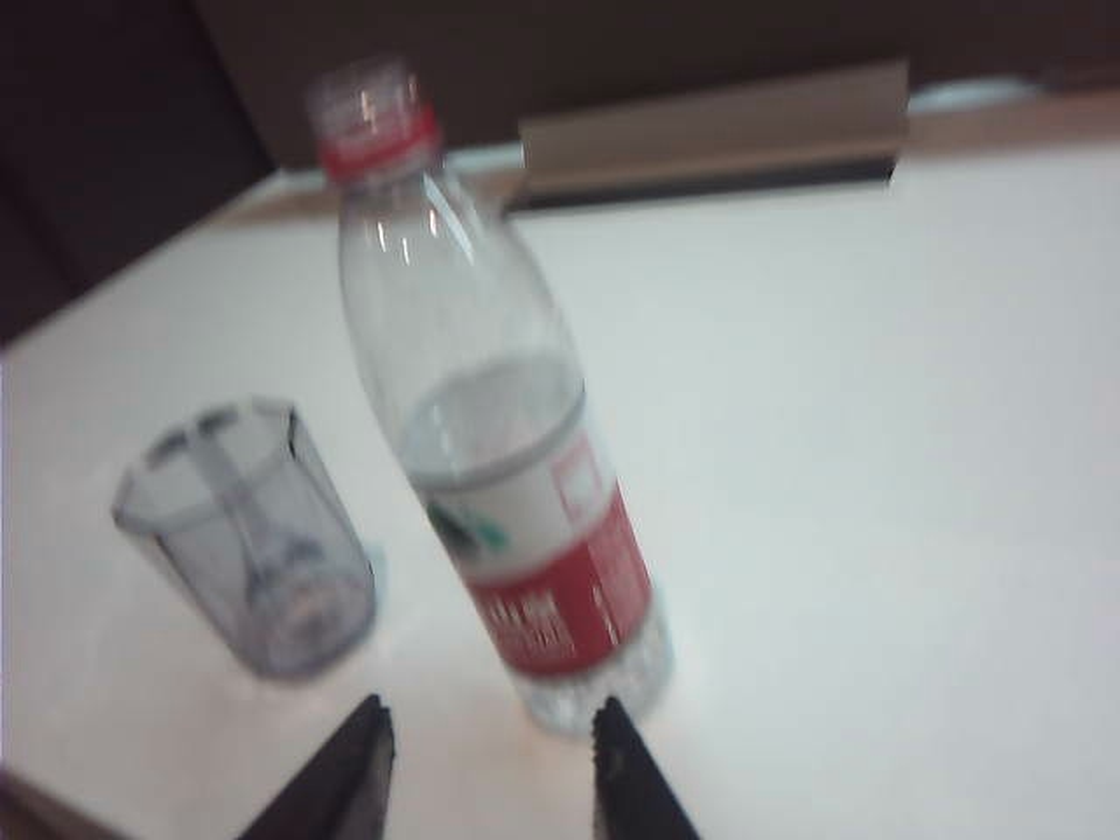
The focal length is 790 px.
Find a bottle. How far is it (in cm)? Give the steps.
Pixel: (499, 455)
Edge pixels: (385, 437), (578, 362)
Span in pixels = sqrt((578 - 385)**2 + (437 - 362)**2) = 207 px
Real span ~ 6.2 cm
Depth = focal length * real span / span in pixels = 790 * 6.2 / 207 = 23.7 cm
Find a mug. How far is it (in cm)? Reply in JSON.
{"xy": [254, 545], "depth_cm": 32.0}
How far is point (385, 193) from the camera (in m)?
0.200
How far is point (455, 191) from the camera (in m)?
0.210
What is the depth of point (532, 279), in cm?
22.7
